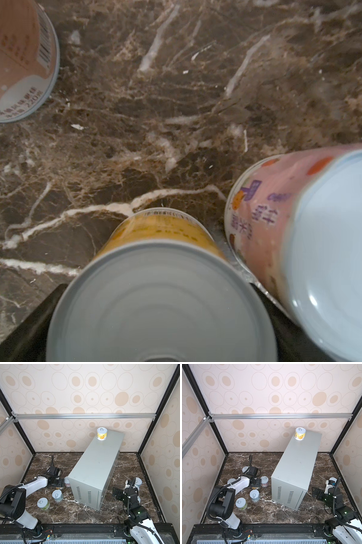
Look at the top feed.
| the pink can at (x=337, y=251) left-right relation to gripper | right |
